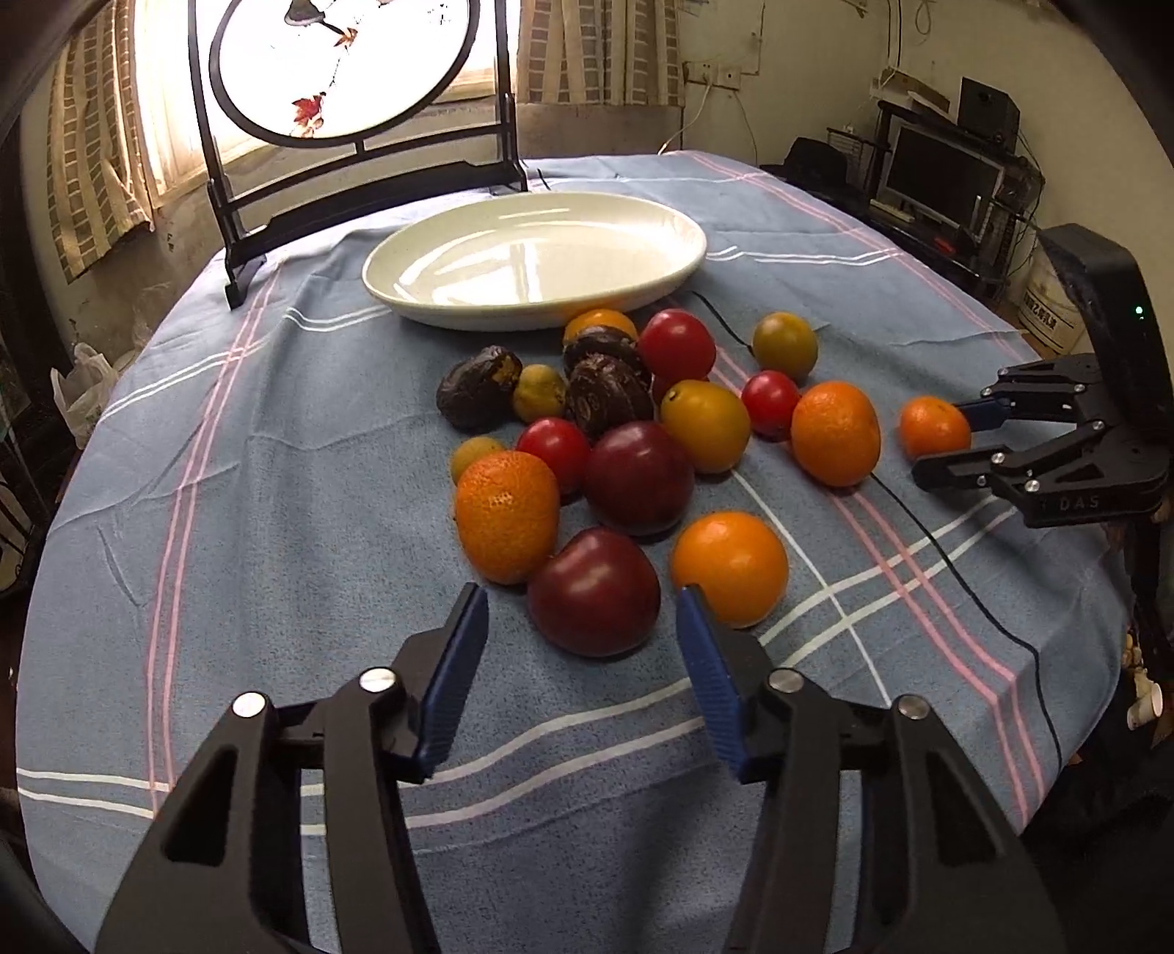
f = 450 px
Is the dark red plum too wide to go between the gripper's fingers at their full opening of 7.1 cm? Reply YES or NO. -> NO.
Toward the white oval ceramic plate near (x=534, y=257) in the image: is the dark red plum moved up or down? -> Up.
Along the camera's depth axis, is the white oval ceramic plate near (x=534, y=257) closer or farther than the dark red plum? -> Farther.
